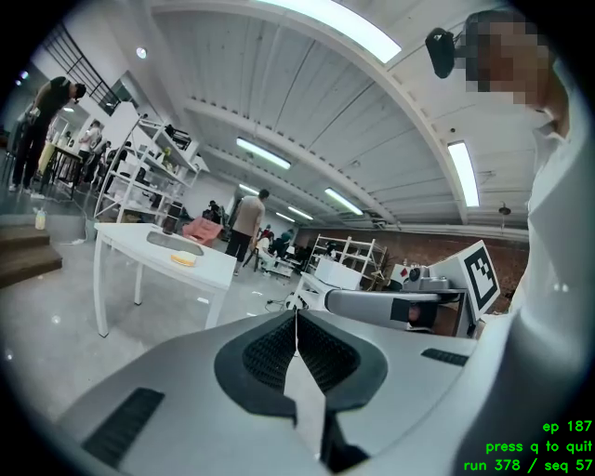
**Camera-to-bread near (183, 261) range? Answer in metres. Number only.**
0.57

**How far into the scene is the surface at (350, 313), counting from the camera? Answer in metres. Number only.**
0.12

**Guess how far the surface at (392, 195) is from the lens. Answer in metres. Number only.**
2.72

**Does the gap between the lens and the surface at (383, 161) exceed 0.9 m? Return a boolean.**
true

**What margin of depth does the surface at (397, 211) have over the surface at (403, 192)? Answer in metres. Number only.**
0.75

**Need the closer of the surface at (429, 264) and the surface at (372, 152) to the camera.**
surface at (372, 152)

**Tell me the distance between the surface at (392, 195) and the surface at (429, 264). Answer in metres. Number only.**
1.72

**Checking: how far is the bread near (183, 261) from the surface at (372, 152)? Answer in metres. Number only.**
2.66

